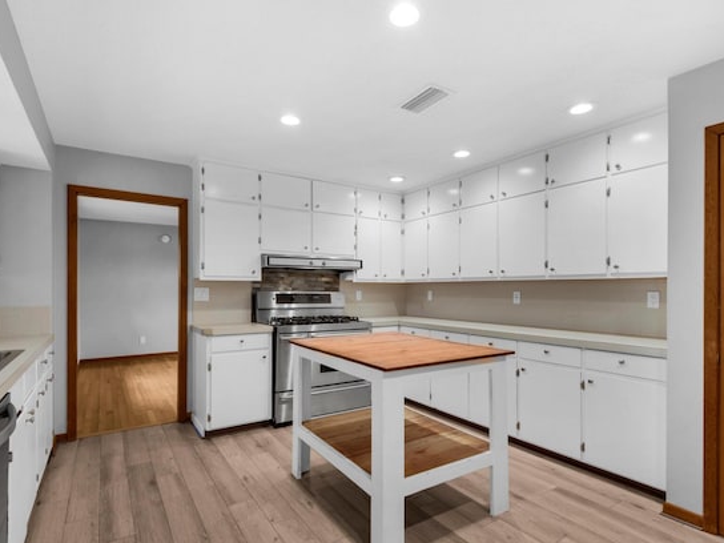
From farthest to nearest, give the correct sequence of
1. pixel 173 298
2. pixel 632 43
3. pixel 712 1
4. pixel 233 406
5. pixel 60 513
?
pixel 173 298 > pixel 233 406 > pixel 60 513 > pixel 632 43 > pixel 712 1

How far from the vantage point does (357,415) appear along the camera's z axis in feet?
9.28

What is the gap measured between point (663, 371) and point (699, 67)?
1.68 meters

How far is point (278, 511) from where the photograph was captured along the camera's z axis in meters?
2.34

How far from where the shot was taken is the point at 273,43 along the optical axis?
1975 millimetres

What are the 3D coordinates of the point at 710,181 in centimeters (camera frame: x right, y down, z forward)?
(181, -47, 207)

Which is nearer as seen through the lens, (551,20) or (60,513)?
(551,20)

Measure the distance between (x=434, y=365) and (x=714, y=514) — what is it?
164cm

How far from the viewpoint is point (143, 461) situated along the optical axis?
120 inches

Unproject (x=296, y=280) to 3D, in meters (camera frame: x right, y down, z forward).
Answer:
(-0.72, 0.10, 4.54)

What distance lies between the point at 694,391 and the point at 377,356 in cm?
169

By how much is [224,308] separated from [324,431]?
205cm

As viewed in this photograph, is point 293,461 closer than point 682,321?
No

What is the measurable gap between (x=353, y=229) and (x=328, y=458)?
107 inches

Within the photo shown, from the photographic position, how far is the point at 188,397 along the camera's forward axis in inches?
155

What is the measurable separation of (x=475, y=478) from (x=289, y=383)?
1.84 metres

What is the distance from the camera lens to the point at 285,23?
1826 millimetres

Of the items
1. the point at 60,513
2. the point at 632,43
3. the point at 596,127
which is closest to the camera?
the point at 632,43

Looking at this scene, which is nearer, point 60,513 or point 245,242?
point 60,513

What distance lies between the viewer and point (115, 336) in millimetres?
6653

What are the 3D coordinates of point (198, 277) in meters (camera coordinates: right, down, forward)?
(-1.47, 0.05, 3.76)

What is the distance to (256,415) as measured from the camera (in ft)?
12.1

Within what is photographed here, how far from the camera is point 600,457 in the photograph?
265 cm
